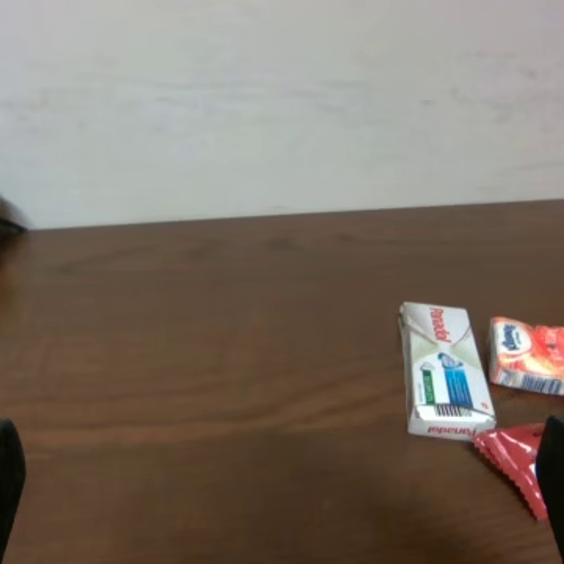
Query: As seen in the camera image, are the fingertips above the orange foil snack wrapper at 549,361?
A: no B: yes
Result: A
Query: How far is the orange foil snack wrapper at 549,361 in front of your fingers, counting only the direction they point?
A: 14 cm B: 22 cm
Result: B
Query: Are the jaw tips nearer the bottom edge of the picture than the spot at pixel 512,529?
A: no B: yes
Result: A
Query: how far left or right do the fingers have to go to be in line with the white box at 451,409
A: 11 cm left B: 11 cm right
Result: B
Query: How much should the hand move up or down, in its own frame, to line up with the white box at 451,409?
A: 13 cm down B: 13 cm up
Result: A
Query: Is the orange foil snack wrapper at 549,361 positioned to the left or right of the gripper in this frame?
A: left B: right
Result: B
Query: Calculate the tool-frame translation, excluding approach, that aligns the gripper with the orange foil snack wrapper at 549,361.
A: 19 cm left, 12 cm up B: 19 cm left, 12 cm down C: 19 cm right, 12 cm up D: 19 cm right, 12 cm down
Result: D
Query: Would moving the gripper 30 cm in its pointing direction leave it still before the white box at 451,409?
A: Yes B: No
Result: B
